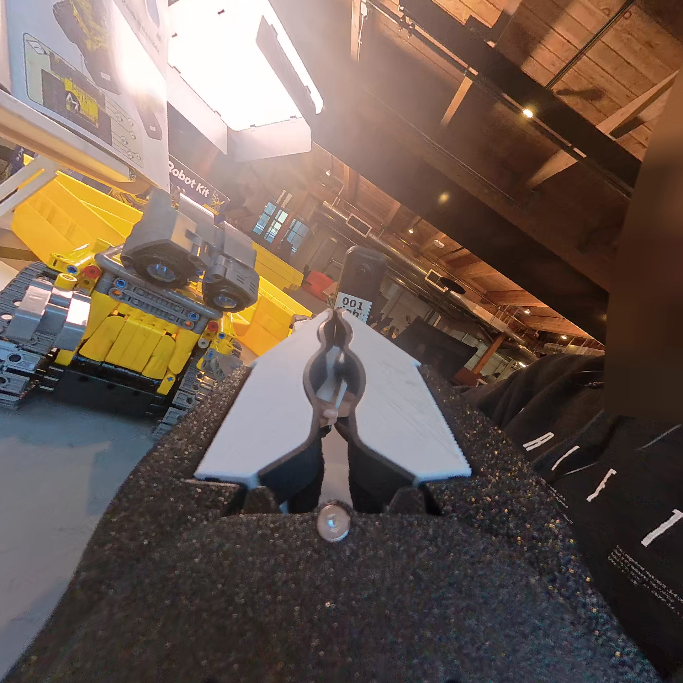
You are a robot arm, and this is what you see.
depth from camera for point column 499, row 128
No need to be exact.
10 feet.

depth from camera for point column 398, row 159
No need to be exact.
12 feet.

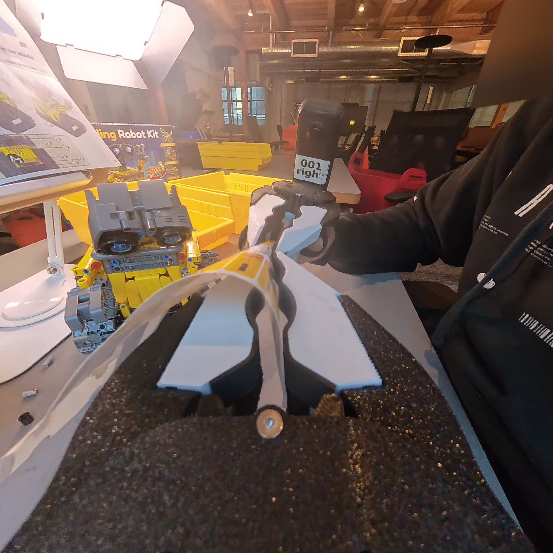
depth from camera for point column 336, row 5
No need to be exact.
14 feet.

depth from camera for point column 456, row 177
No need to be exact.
1 foot.

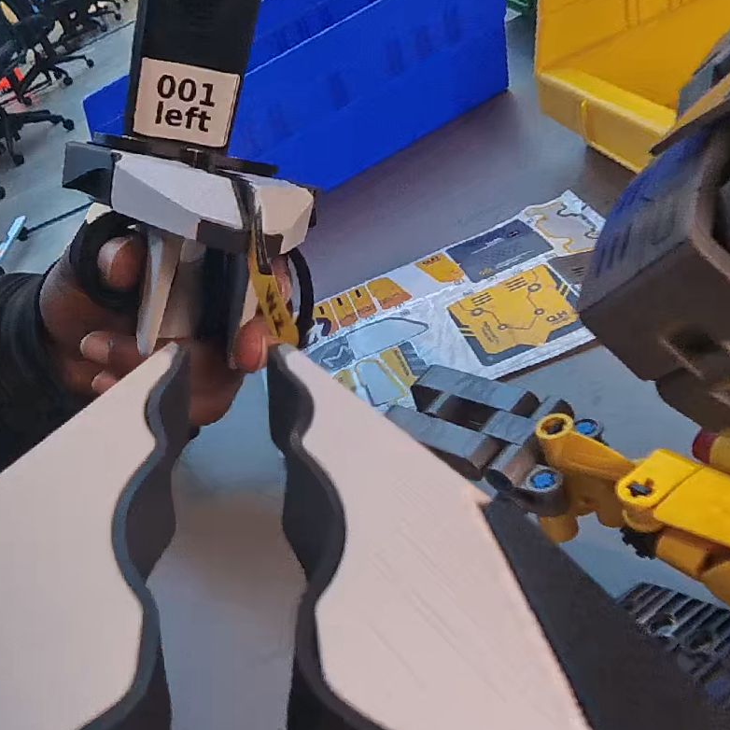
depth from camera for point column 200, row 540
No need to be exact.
1 foot.

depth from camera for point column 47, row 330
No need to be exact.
1 foot.

